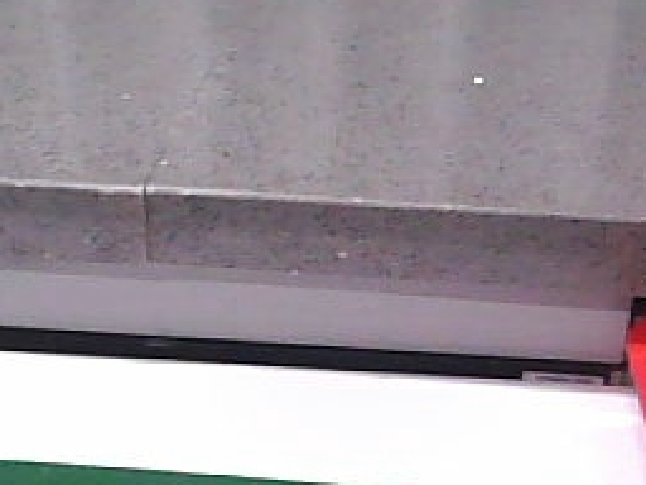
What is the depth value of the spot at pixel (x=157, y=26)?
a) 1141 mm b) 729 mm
b
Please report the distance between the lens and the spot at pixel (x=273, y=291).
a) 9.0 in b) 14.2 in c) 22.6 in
c
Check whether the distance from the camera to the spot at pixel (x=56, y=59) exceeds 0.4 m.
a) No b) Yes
b
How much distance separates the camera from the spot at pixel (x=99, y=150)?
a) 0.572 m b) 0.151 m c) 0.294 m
a
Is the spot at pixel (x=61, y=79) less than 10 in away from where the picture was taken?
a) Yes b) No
b
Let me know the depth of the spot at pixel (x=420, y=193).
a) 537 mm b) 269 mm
a
